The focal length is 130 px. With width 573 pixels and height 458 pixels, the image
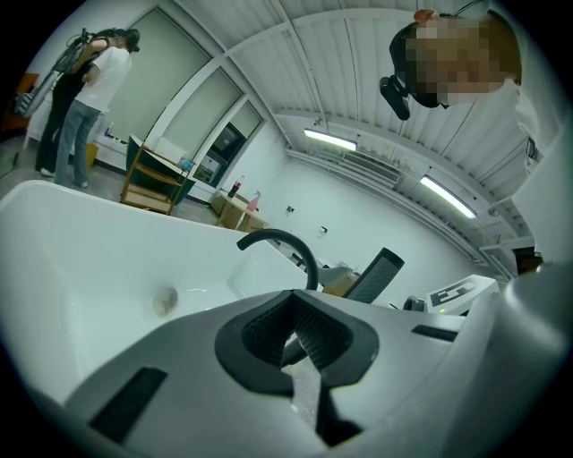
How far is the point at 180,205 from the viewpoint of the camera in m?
1.949

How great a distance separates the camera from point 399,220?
2.584m

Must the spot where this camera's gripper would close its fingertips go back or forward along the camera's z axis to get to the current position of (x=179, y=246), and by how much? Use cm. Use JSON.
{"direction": "forward", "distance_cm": 47.6}

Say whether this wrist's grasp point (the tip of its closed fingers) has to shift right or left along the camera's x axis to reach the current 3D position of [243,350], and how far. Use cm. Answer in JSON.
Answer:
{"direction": "left", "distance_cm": 3.2}

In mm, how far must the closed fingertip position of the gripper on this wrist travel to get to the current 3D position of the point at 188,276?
862

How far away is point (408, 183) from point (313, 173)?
7.770ft

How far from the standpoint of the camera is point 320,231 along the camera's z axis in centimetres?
328.6

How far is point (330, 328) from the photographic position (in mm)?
69

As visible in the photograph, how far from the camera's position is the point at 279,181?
13.066 feet

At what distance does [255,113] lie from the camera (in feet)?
8.307

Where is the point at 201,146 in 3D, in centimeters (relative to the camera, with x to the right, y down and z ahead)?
(-165.6, -156.4, 212.0)

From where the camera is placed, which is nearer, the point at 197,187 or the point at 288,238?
the point at 288,238

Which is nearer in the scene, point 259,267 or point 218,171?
point 259,267

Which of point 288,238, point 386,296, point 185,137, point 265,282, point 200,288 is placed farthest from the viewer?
point 386,296

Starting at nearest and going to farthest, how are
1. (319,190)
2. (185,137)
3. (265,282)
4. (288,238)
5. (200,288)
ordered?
(288,238)
(200,288)
(265,282)
(185,137)
(319,190)

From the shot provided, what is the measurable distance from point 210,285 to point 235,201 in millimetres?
747

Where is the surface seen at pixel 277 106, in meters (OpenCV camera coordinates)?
(-0.224, -2.745, 2.445)

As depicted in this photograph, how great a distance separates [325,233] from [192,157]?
332.4cm

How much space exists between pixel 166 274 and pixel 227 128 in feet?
9.923

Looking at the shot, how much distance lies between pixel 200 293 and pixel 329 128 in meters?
3.245

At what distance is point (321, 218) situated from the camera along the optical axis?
3320mm

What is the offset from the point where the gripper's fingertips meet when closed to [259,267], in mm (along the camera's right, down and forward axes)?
(-244, 276, 965)

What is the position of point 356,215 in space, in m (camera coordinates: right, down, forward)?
(1.634, -0.287, 3.001)

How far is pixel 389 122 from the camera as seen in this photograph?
1.408 m

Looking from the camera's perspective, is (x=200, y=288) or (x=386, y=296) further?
(x=386, y=296)

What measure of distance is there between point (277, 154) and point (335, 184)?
6.026 ft

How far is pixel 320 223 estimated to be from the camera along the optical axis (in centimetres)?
331.2
